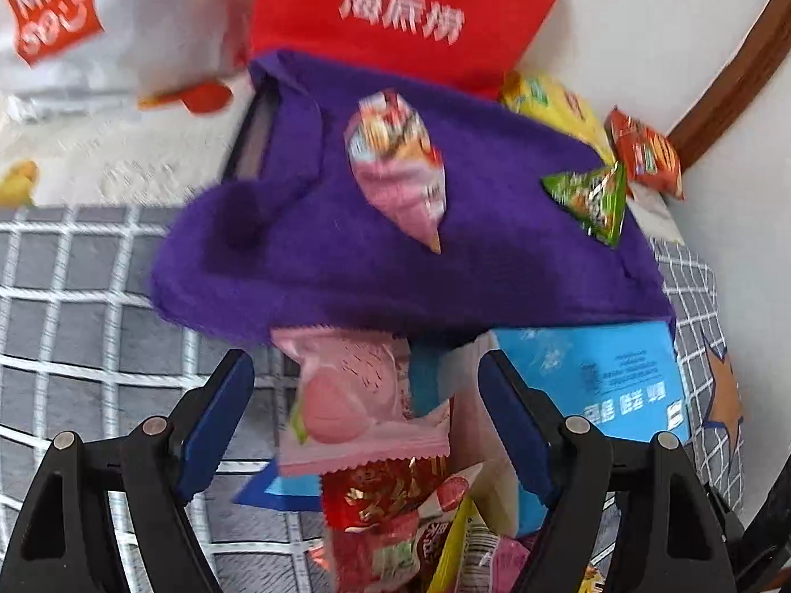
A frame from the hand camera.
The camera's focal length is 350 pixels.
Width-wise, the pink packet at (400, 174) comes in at 0.049 m.
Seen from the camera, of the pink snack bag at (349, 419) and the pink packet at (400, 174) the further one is the pink packet.
